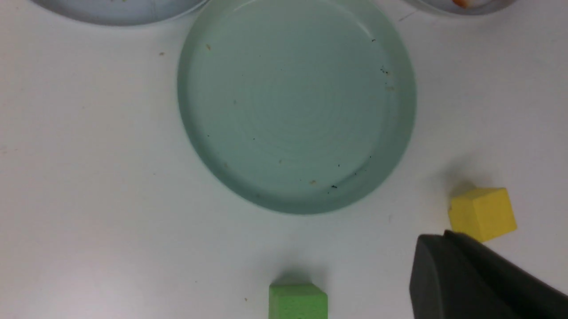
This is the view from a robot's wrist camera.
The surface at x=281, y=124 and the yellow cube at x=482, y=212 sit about 6.8 inches from each other.
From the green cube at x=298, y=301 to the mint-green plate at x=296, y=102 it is 6.0 inches.
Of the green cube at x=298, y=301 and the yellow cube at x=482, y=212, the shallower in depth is the green cube.
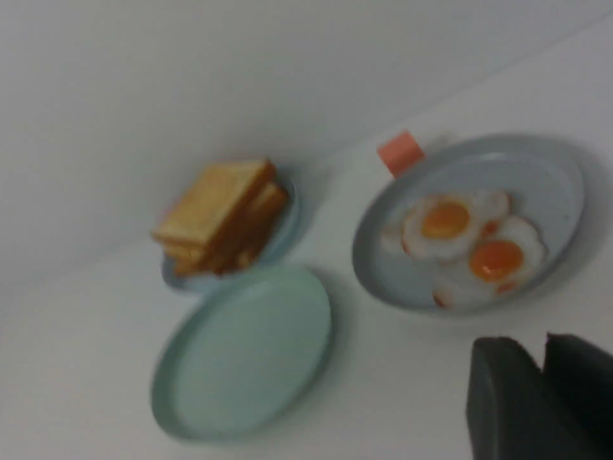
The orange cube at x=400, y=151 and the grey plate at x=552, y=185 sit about 5.5 inches from each other.
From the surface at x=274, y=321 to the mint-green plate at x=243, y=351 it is 1.5 inches.
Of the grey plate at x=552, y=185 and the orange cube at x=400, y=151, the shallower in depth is the grey plate.
